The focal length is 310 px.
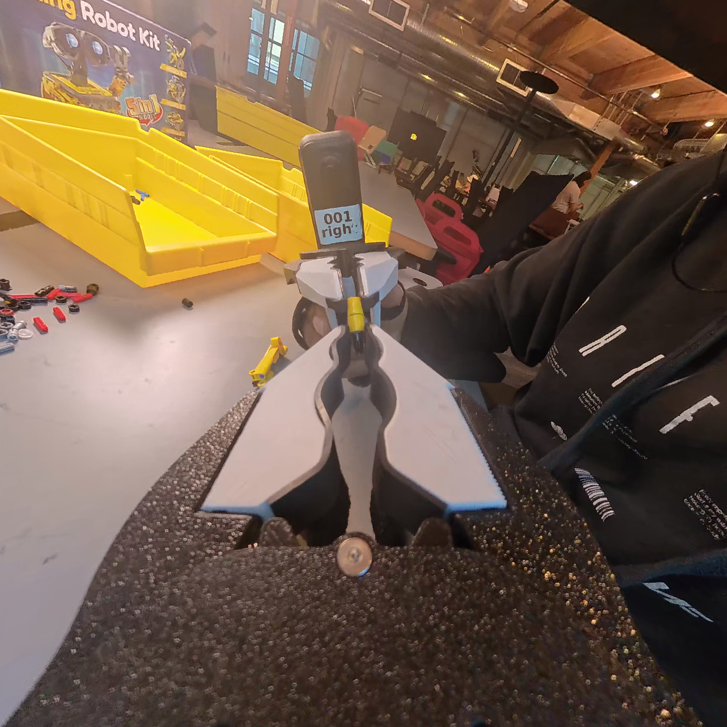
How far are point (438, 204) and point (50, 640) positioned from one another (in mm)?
1604

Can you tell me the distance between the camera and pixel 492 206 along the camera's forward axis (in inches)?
187.98

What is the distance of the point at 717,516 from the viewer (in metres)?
0.156

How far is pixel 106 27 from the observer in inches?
17.02

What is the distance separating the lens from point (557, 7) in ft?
12.846

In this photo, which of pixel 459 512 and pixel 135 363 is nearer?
pixel 459 512

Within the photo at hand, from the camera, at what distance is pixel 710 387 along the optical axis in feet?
0.599

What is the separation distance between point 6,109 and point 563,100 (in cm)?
702.3

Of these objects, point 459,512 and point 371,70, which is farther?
point 371,70

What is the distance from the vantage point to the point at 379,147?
3710 millimetres

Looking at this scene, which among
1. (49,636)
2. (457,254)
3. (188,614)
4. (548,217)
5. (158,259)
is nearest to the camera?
(188,614)

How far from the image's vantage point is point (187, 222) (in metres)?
0.493

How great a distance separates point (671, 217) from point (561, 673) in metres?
0.340

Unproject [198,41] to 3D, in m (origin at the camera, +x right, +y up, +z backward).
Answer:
(-0.299, 0.584, -0.554)

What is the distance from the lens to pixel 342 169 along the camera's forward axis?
0.241 metres

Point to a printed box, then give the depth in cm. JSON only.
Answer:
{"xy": [98, 59], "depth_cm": 44.2}

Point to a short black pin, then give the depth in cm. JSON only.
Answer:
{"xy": [357, 341], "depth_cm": 14.5}

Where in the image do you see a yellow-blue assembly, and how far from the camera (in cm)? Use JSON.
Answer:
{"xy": [267, 360], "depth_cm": 28.7}

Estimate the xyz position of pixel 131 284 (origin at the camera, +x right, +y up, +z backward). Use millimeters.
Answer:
(-252, 85, -331)

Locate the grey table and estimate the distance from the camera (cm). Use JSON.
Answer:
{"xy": [98, 413], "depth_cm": 21.3}

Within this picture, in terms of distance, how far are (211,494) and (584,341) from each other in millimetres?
306
